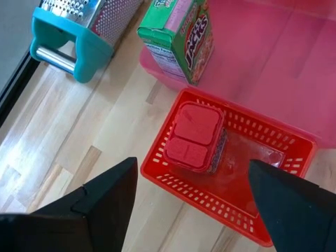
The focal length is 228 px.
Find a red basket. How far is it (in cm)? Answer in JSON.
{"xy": [275, 150], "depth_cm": 27.3}
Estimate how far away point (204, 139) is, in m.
0.217
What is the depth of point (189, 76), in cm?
28.7
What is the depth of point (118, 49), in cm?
37.2
